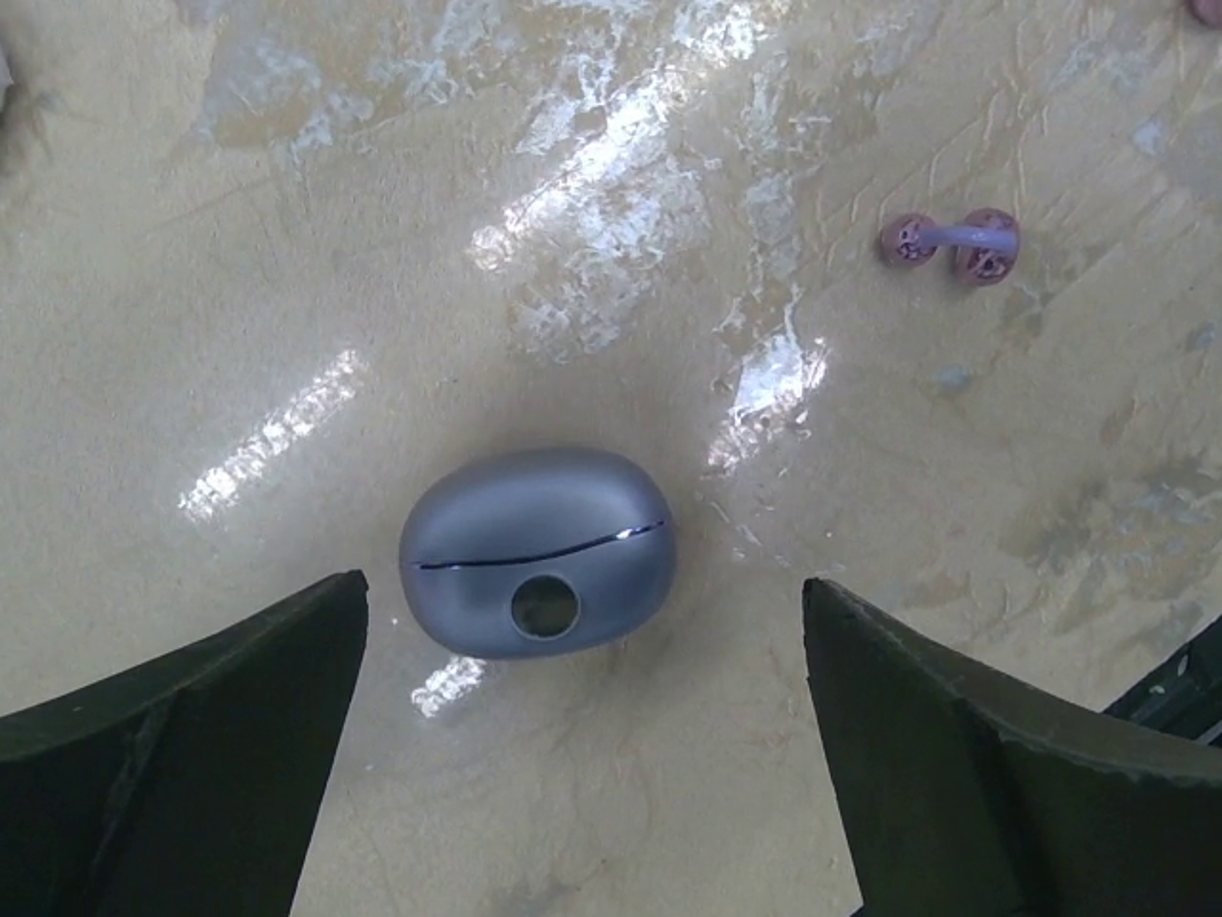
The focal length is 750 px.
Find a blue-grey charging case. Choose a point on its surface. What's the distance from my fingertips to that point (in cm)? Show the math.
Where the fingertips would meet: pixel (581, 587), depth ≈ 14.8 cm
Blue-grey charging case: pixel (537, 553), depth ≈ 16.1 cm
Ahead = object depth - fingertip depth = 16.1 - 14.8 = 1.3 cm
Right of the fingertips ≈ -1.0 cm
Down from the fingertips ≈ -0.5 cm
Straight-line distance = √(ahead² + right² + down²) = √(1.3² + (-1.0)² + (-0.5)²) = 1.7 cm
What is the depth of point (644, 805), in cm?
20.6
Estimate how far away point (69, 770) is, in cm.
6.6
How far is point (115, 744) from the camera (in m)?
0.07
